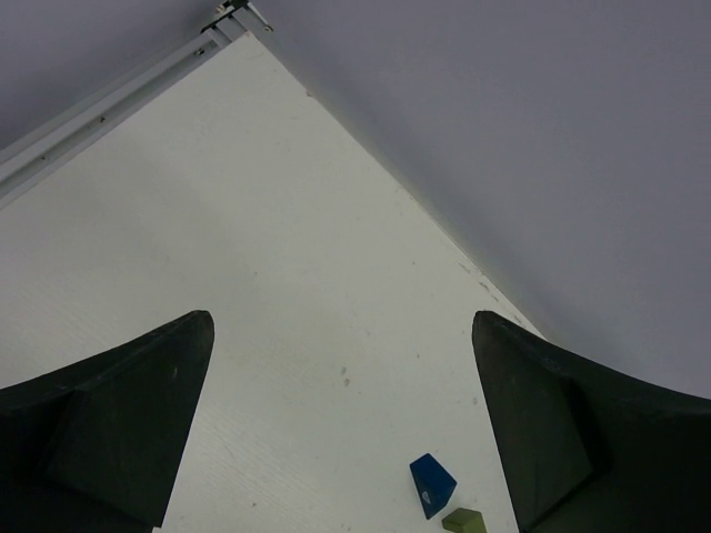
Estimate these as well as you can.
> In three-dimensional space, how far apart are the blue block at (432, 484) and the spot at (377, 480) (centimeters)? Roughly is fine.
6
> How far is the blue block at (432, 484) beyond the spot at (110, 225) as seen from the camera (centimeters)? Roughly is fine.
8
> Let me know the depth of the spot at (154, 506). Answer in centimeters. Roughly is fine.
11
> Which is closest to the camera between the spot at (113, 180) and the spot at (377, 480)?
spot at (113, 180)
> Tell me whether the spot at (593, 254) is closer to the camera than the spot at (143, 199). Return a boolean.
false
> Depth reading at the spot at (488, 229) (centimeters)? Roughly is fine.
59
